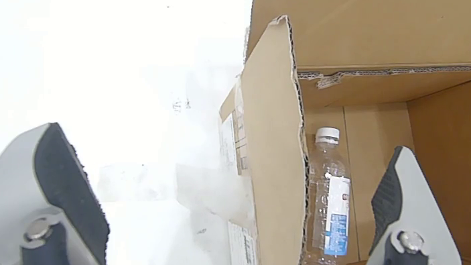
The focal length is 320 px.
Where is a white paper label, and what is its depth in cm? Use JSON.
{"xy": [340, 186], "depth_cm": 39.2}
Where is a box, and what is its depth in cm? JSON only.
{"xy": [409, 24], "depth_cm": 28.2}
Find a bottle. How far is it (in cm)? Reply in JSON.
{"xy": [325, 257], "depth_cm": 37.8}
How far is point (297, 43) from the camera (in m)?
0.276
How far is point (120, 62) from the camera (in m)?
0.419
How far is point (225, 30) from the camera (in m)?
0.452
